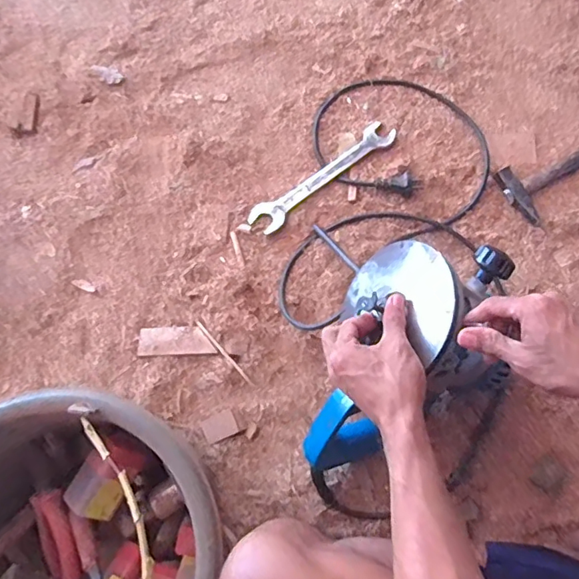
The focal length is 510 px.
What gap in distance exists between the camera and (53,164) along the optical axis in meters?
0.79

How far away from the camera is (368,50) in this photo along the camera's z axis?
759mm

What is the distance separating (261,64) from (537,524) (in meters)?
0.74

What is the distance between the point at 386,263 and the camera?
1.775 feet

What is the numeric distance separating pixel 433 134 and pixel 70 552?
2.177ft

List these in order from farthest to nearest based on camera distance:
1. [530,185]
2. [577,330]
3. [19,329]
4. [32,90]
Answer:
[32,90] > [19,329] > [530,185] > [577,330]

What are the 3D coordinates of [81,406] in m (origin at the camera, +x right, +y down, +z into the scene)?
(-0.177, 0.100, 0.480)

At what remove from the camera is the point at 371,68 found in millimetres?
753

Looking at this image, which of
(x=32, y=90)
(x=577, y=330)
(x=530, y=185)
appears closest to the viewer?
(x=577, y=330)

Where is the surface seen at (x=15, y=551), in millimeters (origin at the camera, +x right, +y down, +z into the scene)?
(-279, 271, 589)

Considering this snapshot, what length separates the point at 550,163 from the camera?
2.201 ft

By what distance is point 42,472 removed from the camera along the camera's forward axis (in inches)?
22.27

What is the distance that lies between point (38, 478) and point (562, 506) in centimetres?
57.4

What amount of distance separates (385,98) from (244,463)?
543mm

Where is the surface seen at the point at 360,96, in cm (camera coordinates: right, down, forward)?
(10.9, -29.3, 74.8)

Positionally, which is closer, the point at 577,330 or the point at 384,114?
the point at 577,330

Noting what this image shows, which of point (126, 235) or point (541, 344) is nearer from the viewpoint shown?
point (541, 344)

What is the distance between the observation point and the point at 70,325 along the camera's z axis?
71.9cm

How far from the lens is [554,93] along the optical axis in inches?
27.63

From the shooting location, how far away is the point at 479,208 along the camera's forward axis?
67.4 cm

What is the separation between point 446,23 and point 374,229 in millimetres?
367

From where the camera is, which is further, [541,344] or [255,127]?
[255,127]

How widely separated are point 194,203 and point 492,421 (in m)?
0.49
